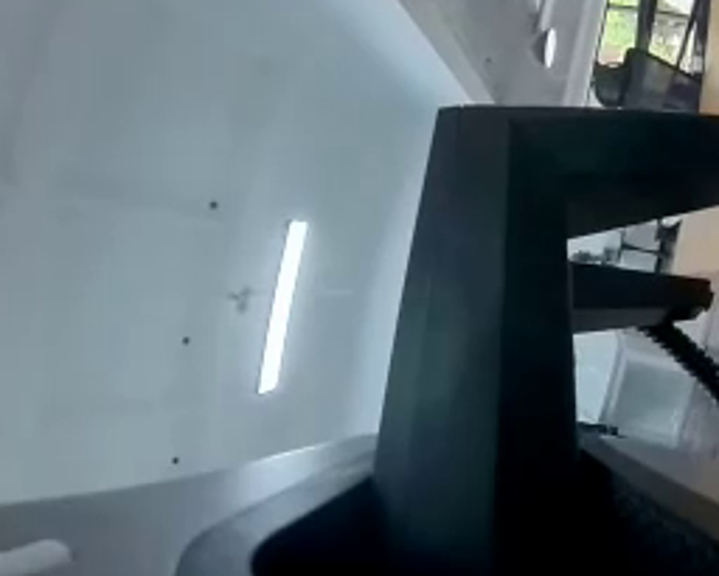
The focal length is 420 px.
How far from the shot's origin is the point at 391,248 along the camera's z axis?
419.4cm

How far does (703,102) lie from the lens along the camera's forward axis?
79.2 centimetres

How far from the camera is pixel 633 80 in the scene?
1.483 m

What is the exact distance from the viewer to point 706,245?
617 mm

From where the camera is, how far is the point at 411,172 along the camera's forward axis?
404.0 cm

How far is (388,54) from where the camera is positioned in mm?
2728

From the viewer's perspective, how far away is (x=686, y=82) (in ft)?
4.201

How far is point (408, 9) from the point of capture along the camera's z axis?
1992 mm
